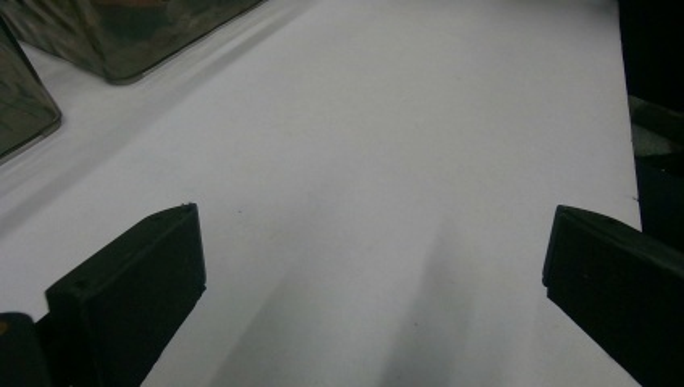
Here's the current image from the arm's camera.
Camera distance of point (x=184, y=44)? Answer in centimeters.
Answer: That's 20.5 cm.
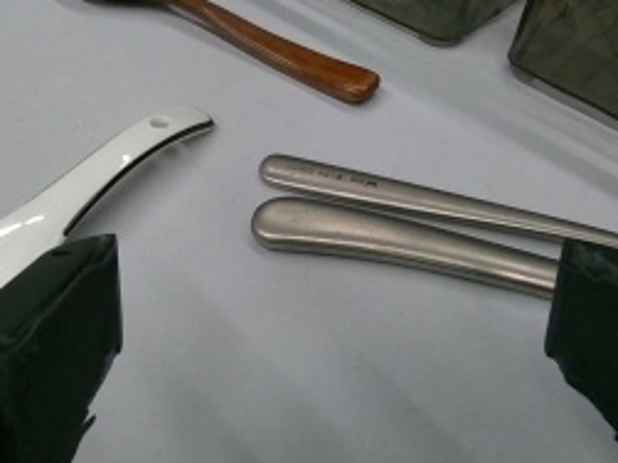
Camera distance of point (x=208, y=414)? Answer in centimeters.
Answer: That's 12.5 cm.
